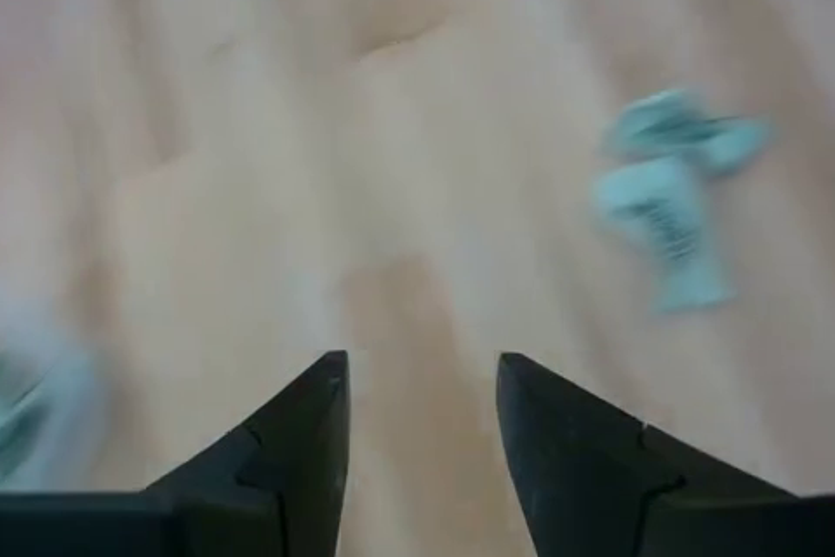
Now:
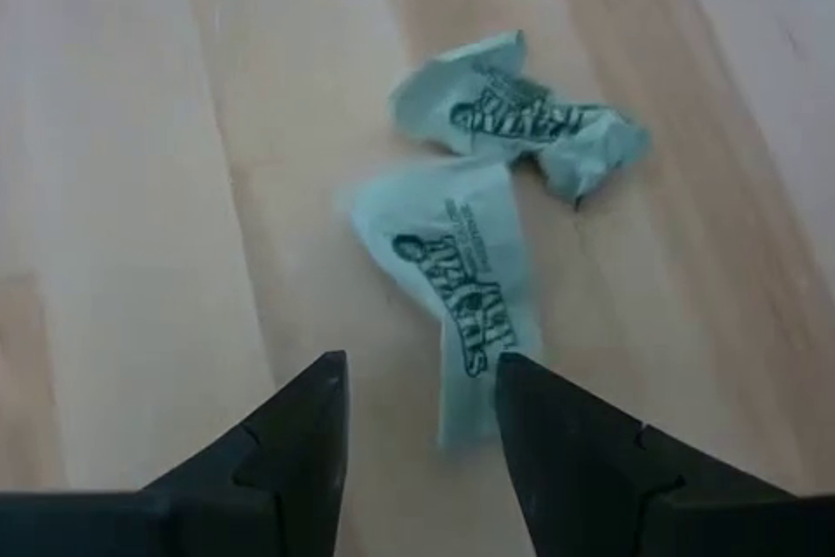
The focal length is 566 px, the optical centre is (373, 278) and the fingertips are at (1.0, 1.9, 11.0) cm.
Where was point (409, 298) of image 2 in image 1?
[641, 253]
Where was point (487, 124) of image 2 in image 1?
[664, 138]
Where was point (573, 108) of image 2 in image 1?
[716, 124]
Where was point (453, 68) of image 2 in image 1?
[640, 111]
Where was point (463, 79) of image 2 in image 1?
[647, 114]
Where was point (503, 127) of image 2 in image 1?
[673, 139]
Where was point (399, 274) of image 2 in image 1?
[632, 237]
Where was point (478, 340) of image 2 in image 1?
[685, 273]
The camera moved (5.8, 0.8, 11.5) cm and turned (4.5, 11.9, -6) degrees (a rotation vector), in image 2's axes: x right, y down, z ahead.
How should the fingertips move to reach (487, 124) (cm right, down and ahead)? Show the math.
Match in image 1: (664, 138)
Lens distortion: small
Corrected for the turn = (664, 138) rotated by (-4.5, -11.9, 6) degrees = (535, 216)
Parallax in y = 216 − 124 = 92 px
Pixels from centre = 216 − 278 = -62 px
Depth = (focal length × move down − pixels from centre × move ahead) ÷ parallax = (566 × 0.8 − (-62) × 11.5) ÷ 92 = (452.8 − (-713)) ÷ 92 = 1165.8 ÷ 92 = 12.7 cm
Right of the camera = (x − centre x) × depth ÷ focal length = (487 − 373) × 12.7 ÷ 566 = 2.6 cm
Down from the camera = (y − centre y) × depth ÷ focal length = (124 − 278) × 12.7 ÷ 566 = -3.5 cm
From the fingertips = (right, down, depth) − fingertips = (2.6, -3.5, 12.7) − (1.0, 1.9, 11.0) = (1.6, -5.4, 1.7) cm
Between the fingers? no
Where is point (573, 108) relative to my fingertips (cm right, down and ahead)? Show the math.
Match in image 1: (716, 124)
Lens distortion: small
Corrected for the turn = (716, 124) rotated by (-4.5, -11.9, 6) degrees = (578, 210)
Parallax in y = 210 − 108 = 102 px
Pixels from centre = 210 − 278 = -68 px
Depth = (focal length × move down − pixels from centre × move ahead) ÷ parallax = (566 × 0.8 − (-68) × 11.5) ÷ 102 = (452.8 − (-782)) ÷ 102 = 1234.8 ÷ 102 = 12.1 cm
Right of the camera = (x − centre x) × depth ÷ focal length = (573 − 373) × 12.1 ÷ 566 = 4.3 cm
Down from the camera = (y − centre y) × depth ÷ focal length = (108 − 278) × 12.1 ÷ 566 = -3.6 cm
From the fingertips = (right, down, depth) − fingertips = (4.3, -3.6, 12.1) − (1.0, 1.9, 11.0) = (3.3, -5.5, 1.1) cm
Between the fingers? no
